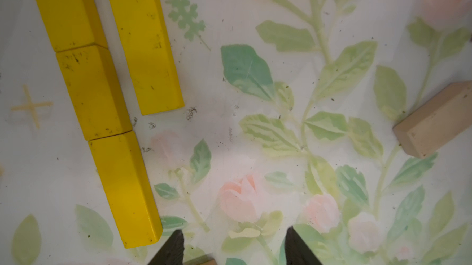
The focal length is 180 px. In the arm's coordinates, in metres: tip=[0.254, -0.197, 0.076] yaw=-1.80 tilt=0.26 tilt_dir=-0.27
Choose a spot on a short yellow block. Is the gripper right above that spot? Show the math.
Short yellow block: at (65, 3)
Going straight down, the gripper lands at: (235, 183)
Offset right in the image ≈ -0.110 m
Offset up in the image ≈ 0.127 m
Image right, in the arm's axes = (cos(yaw), sin(yaw)) = (cos(-1.80), sin(-1.80)) = (-0.227, -0.974)
Image up, in the arm's axes = (-sin(yaw), cos(yaw)) = (0.974, -0.227)
Move = offset right · image right + offset up · image up = -0.110 · (-0.227, -0.974) + 0.127 · (0.974, -0.227) = (0.149, 0.078) m
Target = tip + move = (0.254, -0.197) + (0.149, 0.078) = (0.403, -0.119) m
Distance to move = √(0.149² + 0.078²) = 0.168 m
Lined up (within 0.02 m)? 0.168 ≥ 0.02, so no
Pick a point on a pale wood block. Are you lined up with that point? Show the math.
Pale wood block: at (438, 110)
Going straight down, the gripper lands at: (235, 183)
Offset right in the image ≈ 0.161 m
Offset up in the image ≈ 0.059 m
Image right, in the arm's axes = (cos(yaw), sin(yaw)) = (cos(-1.80), sin(-1.80)) = (-0.227, -0.974)
Image up, in the arm's axes = (-sin(yaw), cos(yaw)) = (0.974, -0.227)
Move = offset right · image right + offset up · image up = 0.161 · (-0.227, -0.974) + 0.059 · (0.974, -0.227) = (0.021, -0.170) m
Target = tip + move = (0.254, -0.197) + (0.021, -0.170) = (0.275, -0.367) m
Distance to move = √(0.021² + (-0.170)²) = 0.171 m
Lined up (within 0.02 m)? 0.171 ≥ 0.02, so no
